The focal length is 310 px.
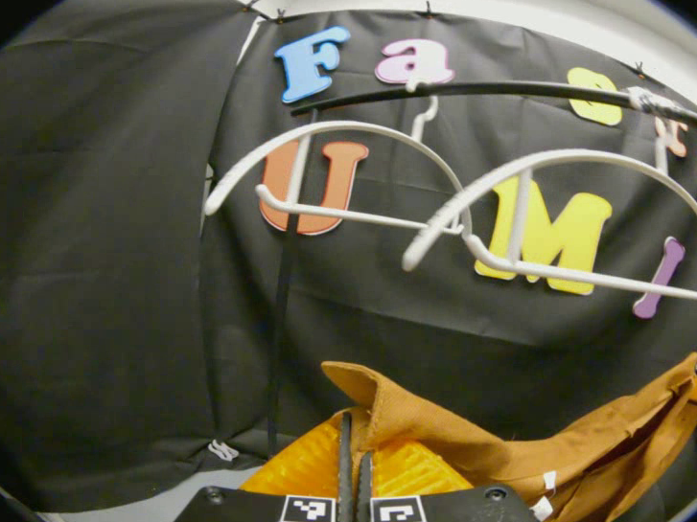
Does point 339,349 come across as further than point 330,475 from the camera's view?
Yes

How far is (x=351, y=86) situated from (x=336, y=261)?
54.7 centimetres

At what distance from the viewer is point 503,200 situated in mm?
645

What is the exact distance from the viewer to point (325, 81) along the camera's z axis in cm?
73.0

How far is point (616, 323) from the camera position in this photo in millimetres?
586

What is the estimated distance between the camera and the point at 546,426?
678mm

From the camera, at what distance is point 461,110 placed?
65.5 cm

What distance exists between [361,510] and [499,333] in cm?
73.3

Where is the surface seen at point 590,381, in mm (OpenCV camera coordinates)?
(698, 384, 623)

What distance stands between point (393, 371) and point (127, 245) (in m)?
0.790

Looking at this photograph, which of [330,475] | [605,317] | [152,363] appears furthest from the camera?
[152,363]

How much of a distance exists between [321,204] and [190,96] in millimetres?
534

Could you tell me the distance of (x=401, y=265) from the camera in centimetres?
73.3

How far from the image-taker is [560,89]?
0.545ft

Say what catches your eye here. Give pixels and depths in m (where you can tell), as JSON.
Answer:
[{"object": "black rail", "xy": [513, 89], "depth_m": 0.198}, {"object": "brown garment", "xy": [513, 458]}]

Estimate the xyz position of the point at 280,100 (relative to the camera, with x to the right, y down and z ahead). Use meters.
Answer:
(-0.206, -0.543, 0.786)

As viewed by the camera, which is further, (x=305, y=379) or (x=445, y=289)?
(x=305, y=379)

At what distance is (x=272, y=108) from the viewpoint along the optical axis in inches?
31.25
